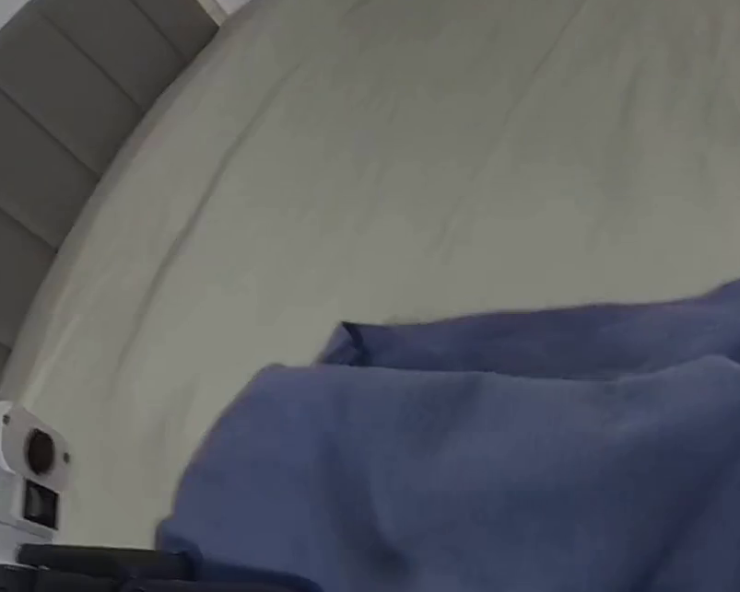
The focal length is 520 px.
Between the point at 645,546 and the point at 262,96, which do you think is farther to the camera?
the point at 262,96

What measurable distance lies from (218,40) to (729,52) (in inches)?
38.04

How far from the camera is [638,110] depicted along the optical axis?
200 mm

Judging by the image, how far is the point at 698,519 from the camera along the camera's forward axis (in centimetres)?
9.1

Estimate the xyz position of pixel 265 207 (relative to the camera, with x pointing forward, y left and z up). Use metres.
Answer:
(0.333, 0.067, 0.056)

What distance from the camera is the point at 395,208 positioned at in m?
0.250

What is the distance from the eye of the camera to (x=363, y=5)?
504mm

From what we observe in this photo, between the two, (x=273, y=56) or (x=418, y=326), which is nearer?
(x=418, y=326)

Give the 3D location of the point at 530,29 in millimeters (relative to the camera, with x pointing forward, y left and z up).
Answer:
(290, -80, 166)

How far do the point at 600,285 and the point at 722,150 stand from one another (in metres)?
0.076

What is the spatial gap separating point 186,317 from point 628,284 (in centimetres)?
25.9

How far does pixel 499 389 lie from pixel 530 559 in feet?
0.144

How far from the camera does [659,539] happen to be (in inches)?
3.72

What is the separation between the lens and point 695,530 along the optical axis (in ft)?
0.296

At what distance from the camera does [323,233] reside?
0.275m

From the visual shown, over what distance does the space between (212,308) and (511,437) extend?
8.97 inches

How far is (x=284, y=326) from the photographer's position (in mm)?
252

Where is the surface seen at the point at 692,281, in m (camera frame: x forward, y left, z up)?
(0.142, -0.098, 0.009)

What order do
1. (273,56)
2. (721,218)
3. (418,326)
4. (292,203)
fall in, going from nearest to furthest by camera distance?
(721,218) → (418,326) → (292,203) → (273,56)

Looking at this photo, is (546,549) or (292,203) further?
(292,203)

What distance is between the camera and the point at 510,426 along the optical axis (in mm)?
122

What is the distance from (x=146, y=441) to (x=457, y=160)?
22.2 centimetres

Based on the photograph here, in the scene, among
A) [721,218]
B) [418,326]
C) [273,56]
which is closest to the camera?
[721,218]
